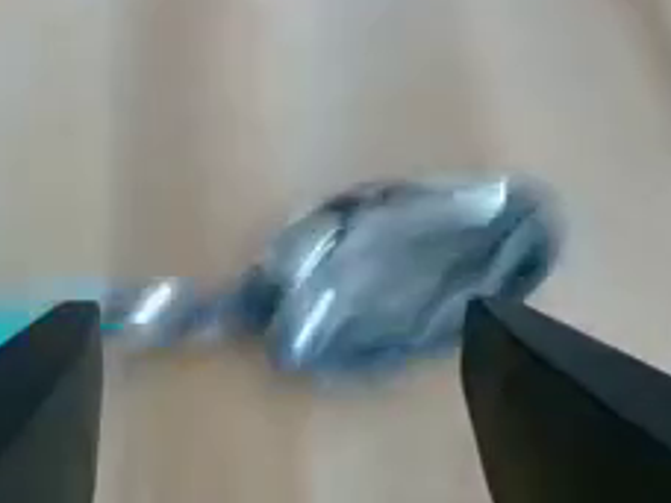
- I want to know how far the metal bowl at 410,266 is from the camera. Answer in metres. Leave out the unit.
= 0.183
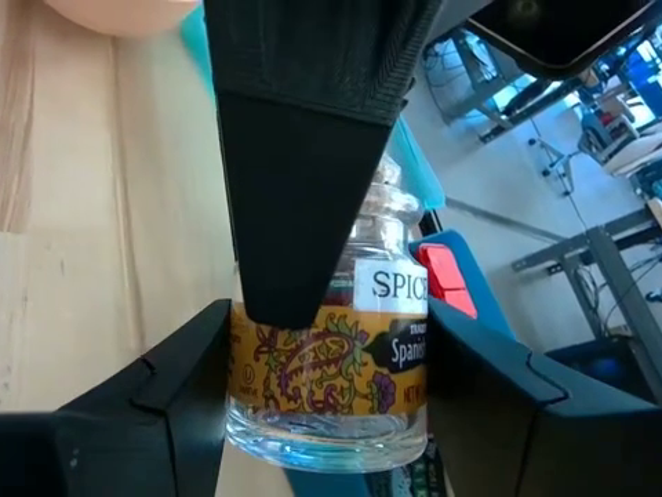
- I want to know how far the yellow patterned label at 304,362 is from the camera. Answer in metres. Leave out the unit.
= 0.079
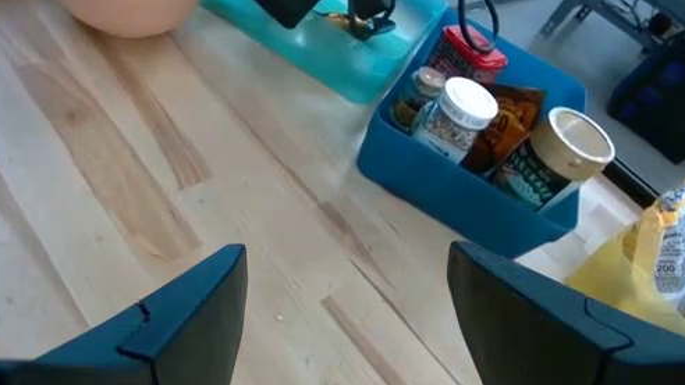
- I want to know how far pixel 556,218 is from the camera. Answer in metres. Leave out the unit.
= 0.389
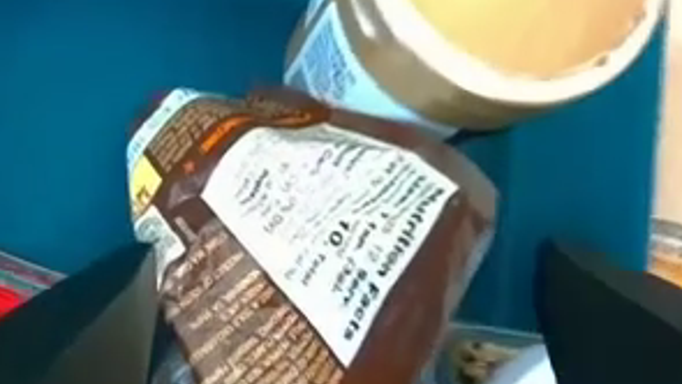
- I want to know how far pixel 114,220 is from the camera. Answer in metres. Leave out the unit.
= 0.225
